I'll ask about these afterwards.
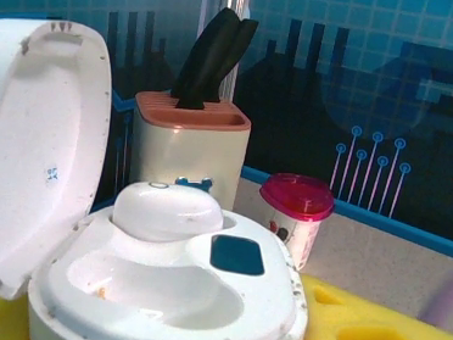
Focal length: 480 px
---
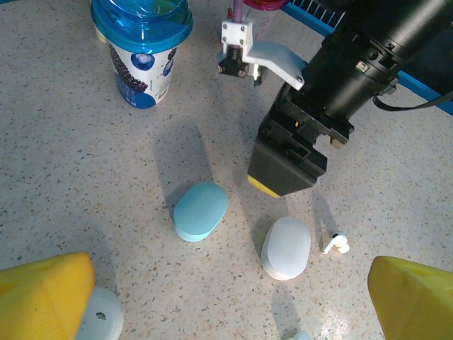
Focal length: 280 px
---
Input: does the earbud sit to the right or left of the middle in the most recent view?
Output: right
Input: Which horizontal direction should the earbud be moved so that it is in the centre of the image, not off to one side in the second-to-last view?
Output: right
